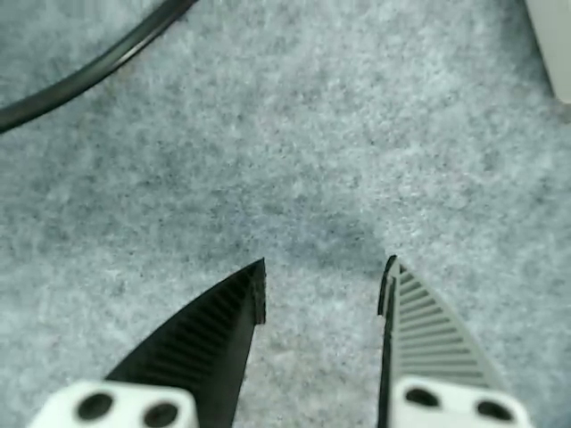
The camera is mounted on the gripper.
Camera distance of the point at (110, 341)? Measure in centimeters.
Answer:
13.7 centimetres
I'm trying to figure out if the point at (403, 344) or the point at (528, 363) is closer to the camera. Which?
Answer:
The point at (403, 344)
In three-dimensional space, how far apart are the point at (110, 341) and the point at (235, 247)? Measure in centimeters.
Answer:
5.6 centimetres
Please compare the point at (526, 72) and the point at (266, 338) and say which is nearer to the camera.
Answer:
The point at (526, 72)
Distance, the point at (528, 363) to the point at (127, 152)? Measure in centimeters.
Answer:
14.4 centimetres
